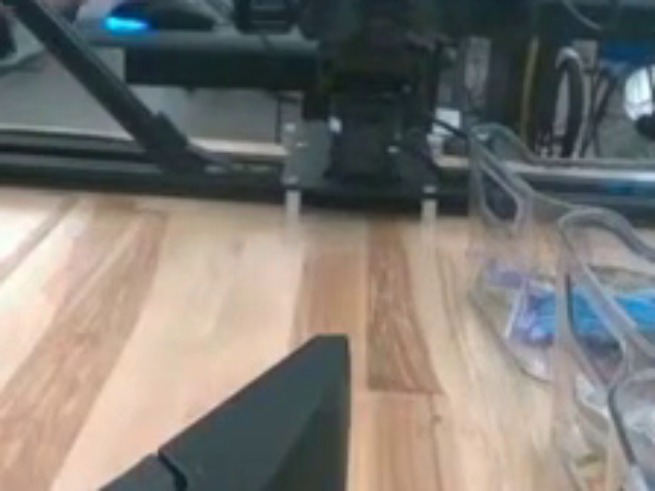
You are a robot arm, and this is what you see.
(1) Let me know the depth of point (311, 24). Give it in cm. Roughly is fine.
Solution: I'd say 57 centimeters.
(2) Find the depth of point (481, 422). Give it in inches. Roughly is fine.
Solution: Roughly 19 inches.
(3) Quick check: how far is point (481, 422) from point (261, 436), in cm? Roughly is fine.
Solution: Roughly 41 centimeters in a straight line.
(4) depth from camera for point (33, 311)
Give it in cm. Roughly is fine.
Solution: I'd say 56 centimeters.
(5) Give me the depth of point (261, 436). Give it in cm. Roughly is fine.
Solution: It's 8 centimeters away.
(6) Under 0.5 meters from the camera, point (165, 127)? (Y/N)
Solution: N
